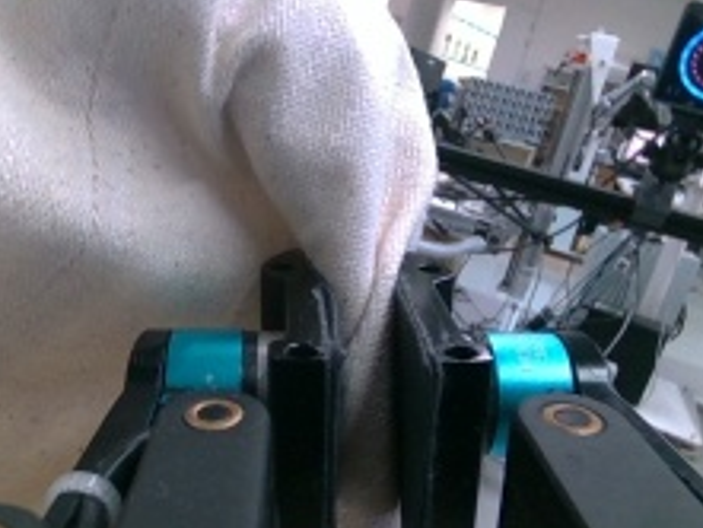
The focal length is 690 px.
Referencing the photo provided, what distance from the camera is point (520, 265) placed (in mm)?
2228

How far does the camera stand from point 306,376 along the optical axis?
8.4 centimetres

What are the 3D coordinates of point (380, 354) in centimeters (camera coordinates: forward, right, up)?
(10.6, 0.4, -1.4)

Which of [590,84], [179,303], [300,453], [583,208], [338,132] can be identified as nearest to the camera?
[300,453]

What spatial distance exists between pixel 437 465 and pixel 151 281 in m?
0.066

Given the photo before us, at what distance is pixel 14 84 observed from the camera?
0.113 meters

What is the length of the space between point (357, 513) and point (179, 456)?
4.2cm

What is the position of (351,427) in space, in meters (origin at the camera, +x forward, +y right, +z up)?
(0.100, 0.000, -0.024)

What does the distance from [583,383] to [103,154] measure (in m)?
0.088

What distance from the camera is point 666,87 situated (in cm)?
91.8

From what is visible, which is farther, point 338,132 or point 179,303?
point 179,303

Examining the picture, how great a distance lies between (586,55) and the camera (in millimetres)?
2084

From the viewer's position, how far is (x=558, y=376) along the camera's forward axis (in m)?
0.087

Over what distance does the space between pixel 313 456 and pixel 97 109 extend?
0.074 m

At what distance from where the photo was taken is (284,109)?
0.357ft

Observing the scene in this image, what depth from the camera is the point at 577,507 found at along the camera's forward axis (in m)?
0.062

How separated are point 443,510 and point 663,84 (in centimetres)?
94.9

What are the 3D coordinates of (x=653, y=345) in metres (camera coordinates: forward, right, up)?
(2.829, 1.178, -0.321)

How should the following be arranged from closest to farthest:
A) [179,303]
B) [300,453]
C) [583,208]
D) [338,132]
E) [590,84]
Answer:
1. [300,453]
2. [338,132]
3. [179,303]
4. [583,208]
5. [590,84]

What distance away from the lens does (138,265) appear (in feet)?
0.408

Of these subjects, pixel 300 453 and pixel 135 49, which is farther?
pixel 135 49
